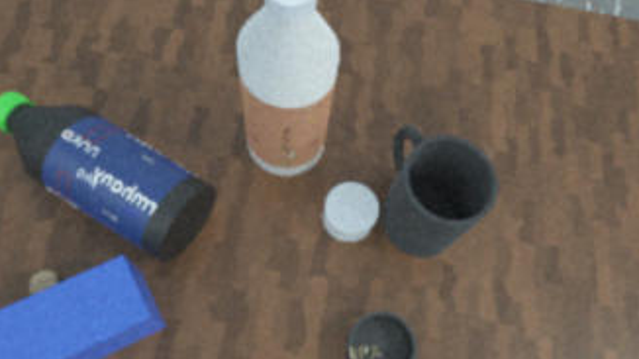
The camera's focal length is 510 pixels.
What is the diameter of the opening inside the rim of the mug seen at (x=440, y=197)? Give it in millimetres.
Approx. 64 millimeters.

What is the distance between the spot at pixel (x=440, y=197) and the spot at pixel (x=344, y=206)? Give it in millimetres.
Approx. 93 millimeters.

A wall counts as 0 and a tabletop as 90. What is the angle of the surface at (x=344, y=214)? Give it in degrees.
Approx. 89°.

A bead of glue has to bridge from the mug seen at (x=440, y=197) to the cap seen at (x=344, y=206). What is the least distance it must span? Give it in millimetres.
Approx. 6 millimeters.

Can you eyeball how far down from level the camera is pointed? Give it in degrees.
Approx. 66°.

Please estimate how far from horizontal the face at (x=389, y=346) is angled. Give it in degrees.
Approx. 0°.

